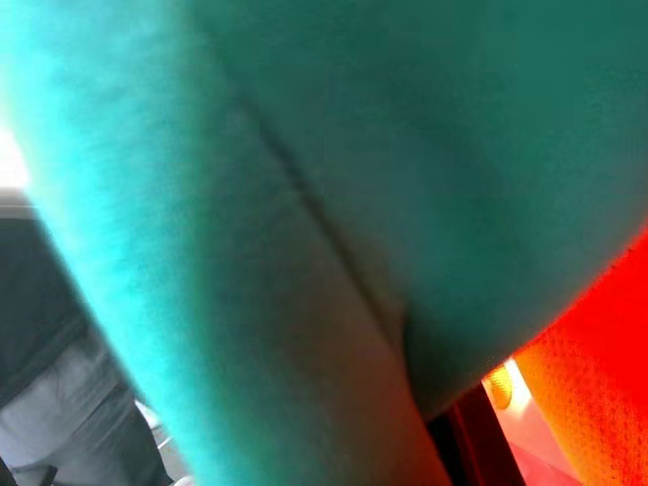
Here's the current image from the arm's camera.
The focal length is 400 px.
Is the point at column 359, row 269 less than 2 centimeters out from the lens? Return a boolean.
false
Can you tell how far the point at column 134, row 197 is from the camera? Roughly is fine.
approximately 5 centimeters
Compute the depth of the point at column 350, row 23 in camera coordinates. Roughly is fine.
approximately 6 centimeters
